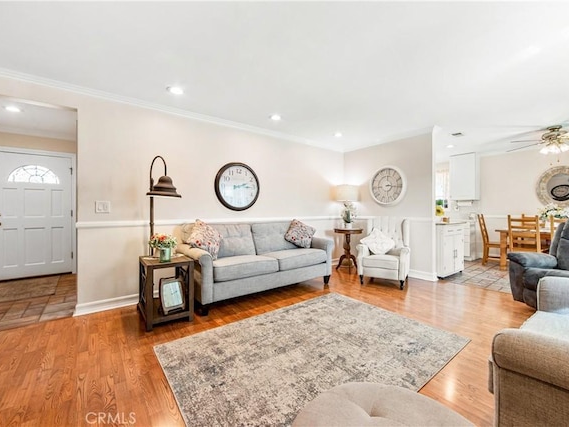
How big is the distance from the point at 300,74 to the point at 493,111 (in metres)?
2.65

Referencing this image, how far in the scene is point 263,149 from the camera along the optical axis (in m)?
4.16

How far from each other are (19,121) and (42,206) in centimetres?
129

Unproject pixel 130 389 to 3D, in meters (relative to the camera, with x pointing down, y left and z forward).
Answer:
(1.08, 0.94, 1.63)

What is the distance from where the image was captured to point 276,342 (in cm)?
214

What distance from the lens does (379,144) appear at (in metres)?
4.58

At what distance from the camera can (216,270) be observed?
277cm

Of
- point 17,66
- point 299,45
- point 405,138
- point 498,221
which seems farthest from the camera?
point 498,221

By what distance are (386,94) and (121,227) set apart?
11.0 feet

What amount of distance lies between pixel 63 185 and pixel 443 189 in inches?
309

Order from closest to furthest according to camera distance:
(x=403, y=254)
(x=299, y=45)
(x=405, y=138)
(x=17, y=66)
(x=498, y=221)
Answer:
(x=299, y=45)
(x=17, y=66)
(x=403, y=254)
(x=405, y=138)
(x=498, y=221)

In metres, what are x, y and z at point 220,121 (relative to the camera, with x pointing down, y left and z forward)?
(-1.30, 0.89, 3.69)

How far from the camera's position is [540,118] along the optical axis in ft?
11.1

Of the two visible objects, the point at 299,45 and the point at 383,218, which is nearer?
the point at 299,45

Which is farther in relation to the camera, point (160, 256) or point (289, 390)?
point (160, 256)

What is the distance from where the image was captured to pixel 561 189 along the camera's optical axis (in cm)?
454

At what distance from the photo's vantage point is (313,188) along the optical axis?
4.79 m

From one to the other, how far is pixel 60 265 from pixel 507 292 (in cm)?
675

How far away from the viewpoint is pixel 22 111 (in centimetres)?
343

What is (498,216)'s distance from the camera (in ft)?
17.4

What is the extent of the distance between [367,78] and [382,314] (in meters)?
2.38

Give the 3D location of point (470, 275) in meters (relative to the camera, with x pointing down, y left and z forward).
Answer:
(1.04, -3.12, 4.16)

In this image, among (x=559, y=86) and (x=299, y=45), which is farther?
(x=559, y=86)
